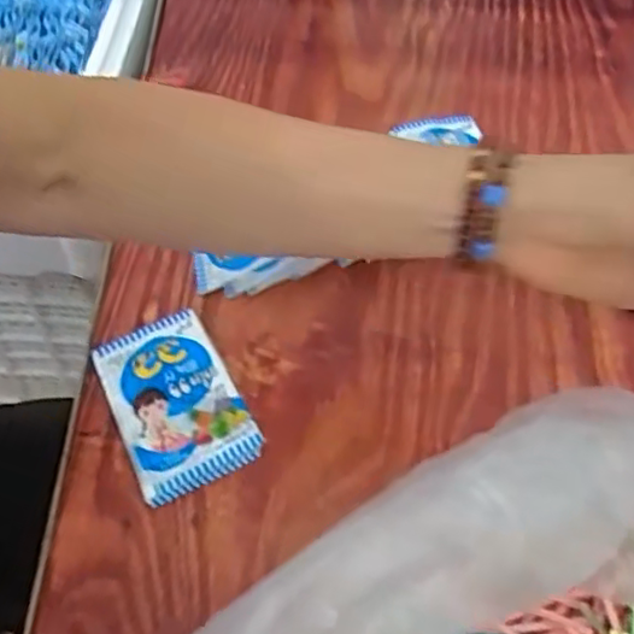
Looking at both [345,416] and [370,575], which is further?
[345,416]

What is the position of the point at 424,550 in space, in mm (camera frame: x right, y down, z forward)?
(43, 93, 305)

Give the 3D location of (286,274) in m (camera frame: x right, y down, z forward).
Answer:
(-0.022, -0.030, 0.487)

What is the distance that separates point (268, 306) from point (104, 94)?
19.9 cm

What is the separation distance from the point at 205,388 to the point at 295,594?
17.1cm

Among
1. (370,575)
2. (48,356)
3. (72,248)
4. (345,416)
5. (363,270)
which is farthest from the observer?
(48,356)

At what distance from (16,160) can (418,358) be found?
0.919 ft

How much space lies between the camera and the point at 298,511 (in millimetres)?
414

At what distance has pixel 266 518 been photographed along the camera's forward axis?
41.2 cm

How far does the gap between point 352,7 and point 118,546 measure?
1.732 feet

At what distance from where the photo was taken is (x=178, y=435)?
42.8cm

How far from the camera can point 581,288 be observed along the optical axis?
0.34 meters

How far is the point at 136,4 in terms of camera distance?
0.64 m

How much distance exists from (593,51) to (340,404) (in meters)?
0.43

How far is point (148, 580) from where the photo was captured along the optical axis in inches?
15.53

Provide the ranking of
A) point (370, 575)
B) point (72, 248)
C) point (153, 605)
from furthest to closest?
1. point (72, 248)
2. point (153, 605)
3. point (370, 575)

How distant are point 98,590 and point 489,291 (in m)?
0.30

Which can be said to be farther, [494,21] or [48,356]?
[48,356]

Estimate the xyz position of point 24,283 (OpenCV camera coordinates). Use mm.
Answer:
(-339, -39, 813)

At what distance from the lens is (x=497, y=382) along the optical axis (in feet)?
1.56

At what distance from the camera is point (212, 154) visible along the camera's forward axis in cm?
32.7

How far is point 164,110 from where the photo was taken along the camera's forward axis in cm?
32.8

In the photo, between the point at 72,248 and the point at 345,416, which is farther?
the point at 72,248
